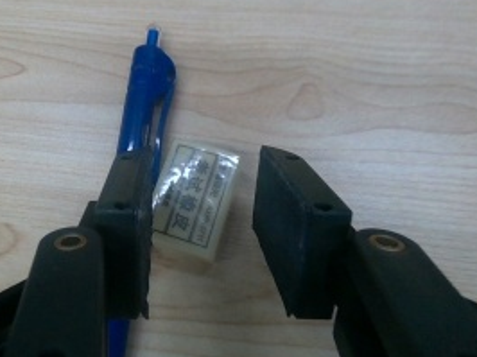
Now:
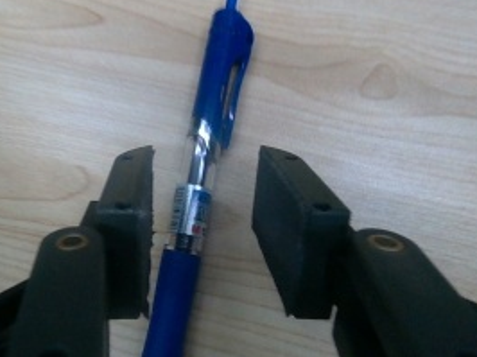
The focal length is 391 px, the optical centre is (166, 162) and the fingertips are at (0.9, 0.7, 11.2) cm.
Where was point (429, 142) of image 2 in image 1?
[363, 159]
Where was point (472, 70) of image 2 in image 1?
[398, 80]
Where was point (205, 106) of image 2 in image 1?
[129, 146]
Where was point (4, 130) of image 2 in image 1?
out of view
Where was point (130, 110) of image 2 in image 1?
[55, 159]
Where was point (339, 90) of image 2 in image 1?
[266, 115]
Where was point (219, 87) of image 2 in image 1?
[143, 125]
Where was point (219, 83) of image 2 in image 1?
[143, 121]
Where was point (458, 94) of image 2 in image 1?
[386, 105]
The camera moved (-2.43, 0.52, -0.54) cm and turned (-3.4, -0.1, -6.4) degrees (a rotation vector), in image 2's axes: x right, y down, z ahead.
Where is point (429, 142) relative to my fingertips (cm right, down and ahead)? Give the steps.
Match in image 1: (363, 159)
Lens distortion: small
Corrected for the turn = (363, 159) rotated by (3.4, 0.1, 6.4) degrees = (364, 158)
Shift in x = 364 - 429 = -65 px
Pixels from centre = 364 - 166 = 198 px
Depth = (focal length × move right - pixels from centre × move ahead) / shift = (391 × (-2.43) - 198 × (-0.54)) / (-65) = (-950.13 - (-106.92)) / (-65) = -843.21 / (-65) = 13.0 cm
Right of the camera = (x - centre x) × depth / focal length = (429 - 166) × 13.0 / 391 = 8.7 cm
Down from the camera = (y - centre y) × depth / focal length = (142 - 162) × 13.0 / 391 = -0.7 cm
From the fingertips = (right, down, depth) - fingertips = (8.7, -0.7, 13.0) - (0.9, 0.7, 11.2) = (7.8, -1.4, 1.8) cm
Would closing now pinch that exact spot? no
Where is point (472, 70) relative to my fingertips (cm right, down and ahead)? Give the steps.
Match in image 1: (398, 80)
Lens distortion: small
Corrected for the turn = (398, 80) rotated by (3.4, 0.1, 6.4) degrees = (411, 82)
Shift in x = 411 - 472 = -61 px
Pixels from centre = 411 - 166 = 245 px
Depth = (focal length × move right - pixels from centre × move ahead) / shift = (391 × (-2.43) - 245 × (-0.54)) / (-61) = (-950.13 - (-132.3)) / (-61) = -817.83 / (-61) = 13.4 cm
Right of the camera = (x - centre x) × depth / focal length = (472 - 166) × 13.4 / 391 = 10.5 cm
Down from the camera = (y - centre y) × depth / focal length = (70 - 162) × 13.4 / 391 = -3.2 cm
From the fingertips = (right, down, depth) - fingertips = (10.5, -3.2, 13.4) - (0.9, 0.7, 11.2) = (9.6, -3.9, 2.2) cm
Would closing now pinch that exact spot? no
